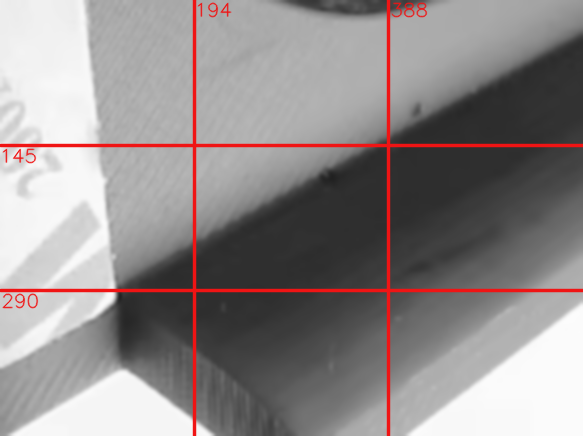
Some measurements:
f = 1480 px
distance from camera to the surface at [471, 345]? Approximately 11.8 centimetres.
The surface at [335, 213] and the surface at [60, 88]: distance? Approximately 3.4 centimetres.
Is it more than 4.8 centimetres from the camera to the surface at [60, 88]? Yep.
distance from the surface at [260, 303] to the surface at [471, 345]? Approximately 1.8 centimetres.
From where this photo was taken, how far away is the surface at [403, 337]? Approximately 11.5 centimetres.
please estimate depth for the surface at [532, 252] Approximately 12.5 centimetres.
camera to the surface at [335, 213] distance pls Approximately 12.5 centimetres.
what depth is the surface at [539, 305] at Approximately 12.4 centimetres.
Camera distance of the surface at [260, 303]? Approximately 11.5 centimetres.
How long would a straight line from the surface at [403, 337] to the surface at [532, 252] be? Approximately 1.7 centimetres.
